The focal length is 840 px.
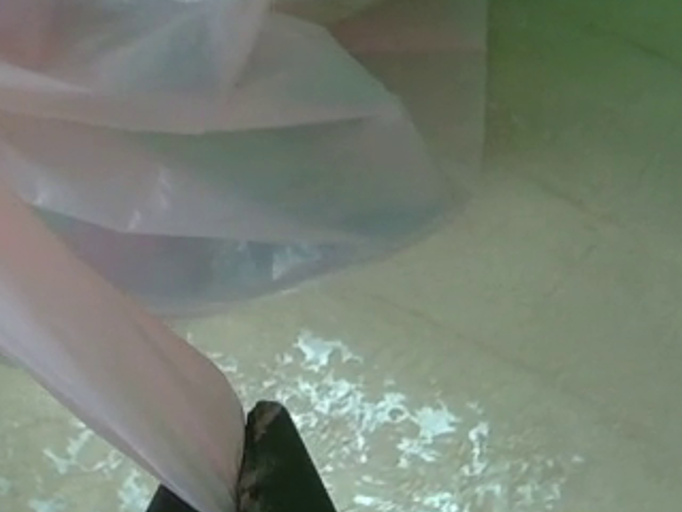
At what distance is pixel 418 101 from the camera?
0.243m

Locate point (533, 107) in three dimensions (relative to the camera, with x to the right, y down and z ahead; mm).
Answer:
(53, -41, 236)

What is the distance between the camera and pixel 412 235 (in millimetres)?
240

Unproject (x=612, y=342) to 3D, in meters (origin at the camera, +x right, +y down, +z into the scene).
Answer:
(0.070, 0.022, 0.234)

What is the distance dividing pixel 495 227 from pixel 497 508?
0.076 meters

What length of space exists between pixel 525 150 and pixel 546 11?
0.127 ft

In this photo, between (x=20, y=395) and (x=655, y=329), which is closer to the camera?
(x=655, y=329)

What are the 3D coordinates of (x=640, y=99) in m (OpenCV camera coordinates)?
(0.079, -0.042, 0.230)

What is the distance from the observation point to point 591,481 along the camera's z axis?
23.7cm

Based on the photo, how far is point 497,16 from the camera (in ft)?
0.779

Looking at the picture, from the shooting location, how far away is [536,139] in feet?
0.776

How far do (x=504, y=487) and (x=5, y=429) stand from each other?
0.530 feet

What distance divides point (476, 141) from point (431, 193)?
0.070 ft

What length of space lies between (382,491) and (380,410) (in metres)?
0.023

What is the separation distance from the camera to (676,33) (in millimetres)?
227

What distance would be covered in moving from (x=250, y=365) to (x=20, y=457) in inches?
3.53

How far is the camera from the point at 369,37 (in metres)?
0.244

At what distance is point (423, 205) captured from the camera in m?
0.233

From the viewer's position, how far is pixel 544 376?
239 mm
